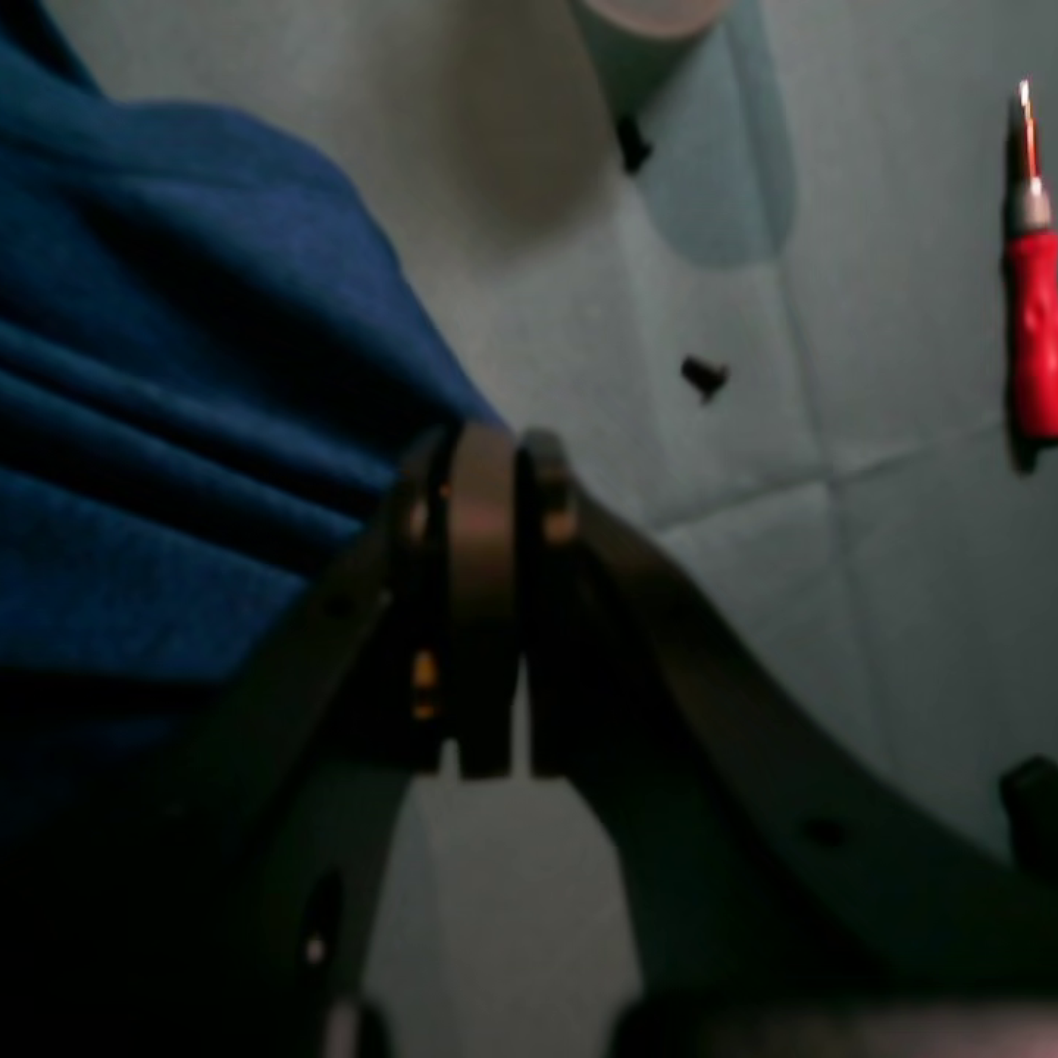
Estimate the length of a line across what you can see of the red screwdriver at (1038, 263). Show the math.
Real size ≈ 13.4 cm
Edges: (1034, 119), (1045, 444)
Apparent size = √((1045 - 1034)² + (444 - 119)²) = 325 px
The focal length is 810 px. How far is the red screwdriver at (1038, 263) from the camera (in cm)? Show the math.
Depth = focal length × real size / apparent size = 810 × 13.4 / 325 = 33.4 cm
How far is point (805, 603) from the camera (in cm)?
27.3
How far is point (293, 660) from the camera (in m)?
0.073
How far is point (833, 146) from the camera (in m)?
0.289
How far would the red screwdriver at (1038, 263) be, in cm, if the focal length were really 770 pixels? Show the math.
Depth = focal length × real size / apparent size = 770 × 13.4 / 325 = 31.7 cm
